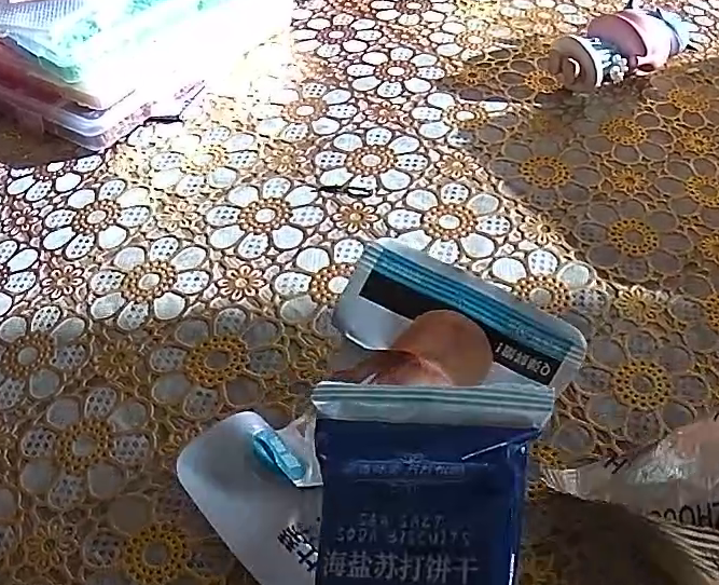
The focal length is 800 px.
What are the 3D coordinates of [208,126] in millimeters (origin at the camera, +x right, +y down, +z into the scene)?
(-65, -73, 341)

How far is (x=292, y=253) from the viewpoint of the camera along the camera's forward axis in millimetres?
285

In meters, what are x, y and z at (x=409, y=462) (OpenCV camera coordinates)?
(0.009, 0.032, 0.148)

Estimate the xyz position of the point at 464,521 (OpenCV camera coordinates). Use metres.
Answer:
(0.019, 0.041, 0.139)

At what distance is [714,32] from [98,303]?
342 mm

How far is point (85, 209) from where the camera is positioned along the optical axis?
1.013ft

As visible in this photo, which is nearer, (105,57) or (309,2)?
(105,57)

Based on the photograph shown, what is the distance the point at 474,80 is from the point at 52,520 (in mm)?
256

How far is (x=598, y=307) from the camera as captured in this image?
264 millimetres

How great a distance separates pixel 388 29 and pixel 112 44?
139 mm

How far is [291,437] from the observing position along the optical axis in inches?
8.78

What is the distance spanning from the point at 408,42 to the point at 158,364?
21.2cm

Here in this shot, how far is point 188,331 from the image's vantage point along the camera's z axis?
0.263 m

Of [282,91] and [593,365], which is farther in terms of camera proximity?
[282,91]

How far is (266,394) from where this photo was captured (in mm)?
245

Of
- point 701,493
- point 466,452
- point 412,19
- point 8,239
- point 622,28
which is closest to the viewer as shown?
point 466,452

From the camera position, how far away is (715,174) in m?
0.314

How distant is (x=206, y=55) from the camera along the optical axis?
14.11 inches

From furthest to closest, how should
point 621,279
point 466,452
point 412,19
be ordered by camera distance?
point 412,19 → point 621,279 → point 466,452

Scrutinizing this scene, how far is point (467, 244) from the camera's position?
0.935ft

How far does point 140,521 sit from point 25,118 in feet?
0.714

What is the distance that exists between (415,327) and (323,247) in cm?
6.4

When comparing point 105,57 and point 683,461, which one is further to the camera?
point 105,57
